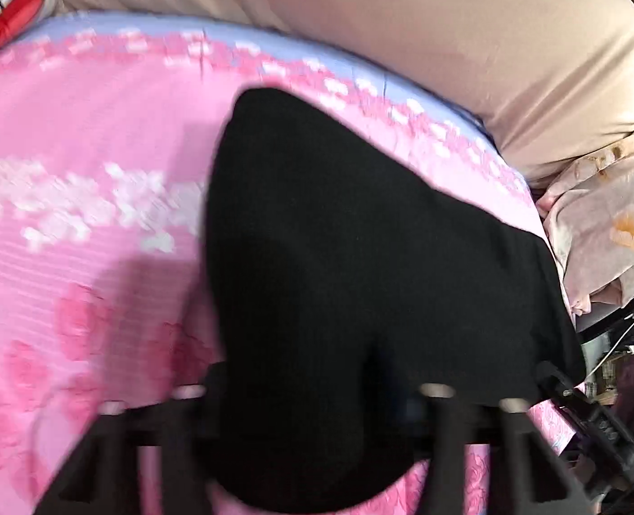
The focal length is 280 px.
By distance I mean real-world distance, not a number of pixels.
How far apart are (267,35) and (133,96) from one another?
0.284m

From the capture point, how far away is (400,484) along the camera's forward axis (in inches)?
4.79

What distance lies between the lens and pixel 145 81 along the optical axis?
7.63 inches

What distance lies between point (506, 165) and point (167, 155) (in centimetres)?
68.4

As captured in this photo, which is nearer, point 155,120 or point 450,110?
point 155,120

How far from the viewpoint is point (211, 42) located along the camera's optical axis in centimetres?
27.5

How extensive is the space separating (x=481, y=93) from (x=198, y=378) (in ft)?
1.978

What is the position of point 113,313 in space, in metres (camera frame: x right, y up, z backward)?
(-0.102, -0.027, -0.109)

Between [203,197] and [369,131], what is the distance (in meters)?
0.221

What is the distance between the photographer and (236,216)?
124mm

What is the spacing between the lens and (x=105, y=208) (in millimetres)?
129

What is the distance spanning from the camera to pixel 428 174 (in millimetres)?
308

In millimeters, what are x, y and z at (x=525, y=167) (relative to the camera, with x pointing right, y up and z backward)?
(532, 233, -529)

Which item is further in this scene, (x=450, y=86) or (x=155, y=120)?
(x=450, y=86)

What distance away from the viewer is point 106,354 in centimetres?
9.8

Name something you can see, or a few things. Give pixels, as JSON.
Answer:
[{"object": "black pants", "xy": [335, 243]}, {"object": "pale floral cloth", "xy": [605, 226]}, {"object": "pink rose-patterned bedspread", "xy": [65, 198]}]

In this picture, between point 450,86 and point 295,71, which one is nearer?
point 295,71

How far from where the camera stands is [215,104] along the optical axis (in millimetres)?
213
